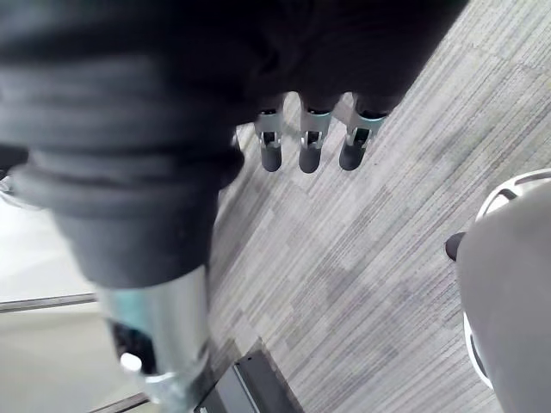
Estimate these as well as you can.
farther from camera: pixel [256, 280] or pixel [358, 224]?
The more distant is pixel [256, 280].
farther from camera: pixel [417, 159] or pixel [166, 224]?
The more distant is pixel [417, 159].
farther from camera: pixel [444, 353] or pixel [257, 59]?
The more distant is pixel [444, 353].
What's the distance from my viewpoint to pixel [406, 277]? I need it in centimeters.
59.8 cm.
